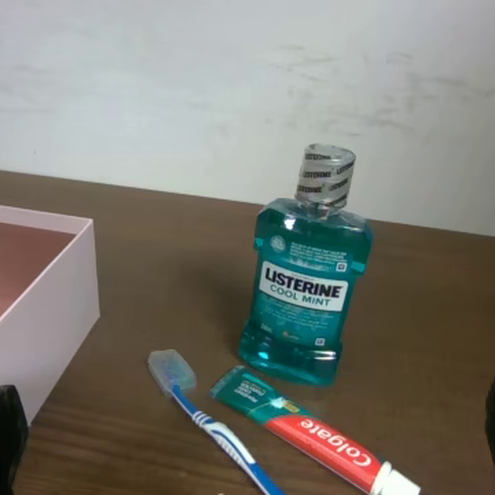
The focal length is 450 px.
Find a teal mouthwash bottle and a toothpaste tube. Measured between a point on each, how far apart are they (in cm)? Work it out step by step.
Teal mouthwash bottle: pixel (312, 235), depth ≈ 27.7 cm
Toothpaste tube: pixel (367, 469), depth ≈ 25.7 cm
Gap across the image ≈ 13.9 cm
Depth gap = 27.7 − 25.7 = 2.0 cm
Total distance = √(gap across the image² + depth gap²) = √(13.9² + 2.0²) = 14.0 cm
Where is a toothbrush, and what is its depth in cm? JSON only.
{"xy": [168, 366], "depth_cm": 32.8}
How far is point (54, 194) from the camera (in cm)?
59.6
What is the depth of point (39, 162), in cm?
64.0
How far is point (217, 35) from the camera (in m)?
0.537
